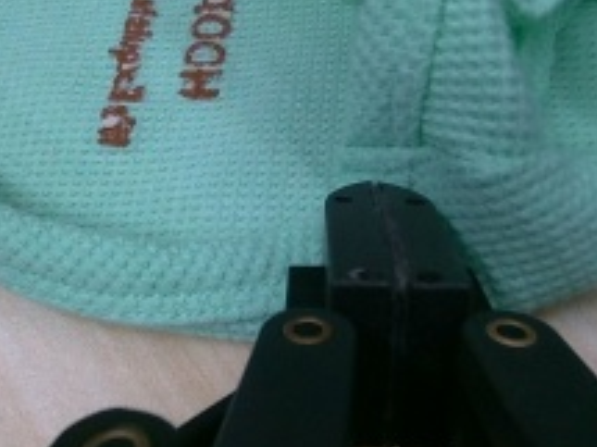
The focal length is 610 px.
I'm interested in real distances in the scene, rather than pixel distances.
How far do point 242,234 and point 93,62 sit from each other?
5.6cm

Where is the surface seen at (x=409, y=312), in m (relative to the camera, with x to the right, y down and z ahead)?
(0.013, 0.011, 0.072)

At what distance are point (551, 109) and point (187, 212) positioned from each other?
0.066 m

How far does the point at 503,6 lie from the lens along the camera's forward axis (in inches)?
3.51

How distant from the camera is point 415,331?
0.240 ft

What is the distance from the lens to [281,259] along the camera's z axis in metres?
0.098

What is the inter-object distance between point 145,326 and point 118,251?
1.3cm

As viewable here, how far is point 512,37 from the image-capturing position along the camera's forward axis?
99mm

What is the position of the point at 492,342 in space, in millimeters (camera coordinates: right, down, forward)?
(21, 13, 67)

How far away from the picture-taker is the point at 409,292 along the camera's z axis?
72 mm

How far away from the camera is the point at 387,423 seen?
3.02 inches

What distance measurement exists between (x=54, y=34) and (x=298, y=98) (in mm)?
60

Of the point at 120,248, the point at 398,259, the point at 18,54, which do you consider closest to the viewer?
the point at 398,259

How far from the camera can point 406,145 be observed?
0.102 metres

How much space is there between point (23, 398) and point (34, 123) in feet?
0.172

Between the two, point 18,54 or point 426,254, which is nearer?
point 426,254

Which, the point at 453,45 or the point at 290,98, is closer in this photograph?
the point at 453,45

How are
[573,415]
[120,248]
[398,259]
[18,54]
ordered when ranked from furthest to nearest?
[18,54]
[120,248]
[398,259]
[573,415]

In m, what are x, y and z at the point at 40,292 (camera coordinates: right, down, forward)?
(-0.043, 0.012, 0.103)

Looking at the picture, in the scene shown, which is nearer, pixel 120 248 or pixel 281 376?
pixel 281 376

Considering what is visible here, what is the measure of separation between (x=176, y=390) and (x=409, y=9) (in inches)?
2.93

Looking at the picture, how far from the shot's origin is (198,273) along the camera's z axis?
96 mm

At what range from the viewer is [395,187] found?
0.096 meters
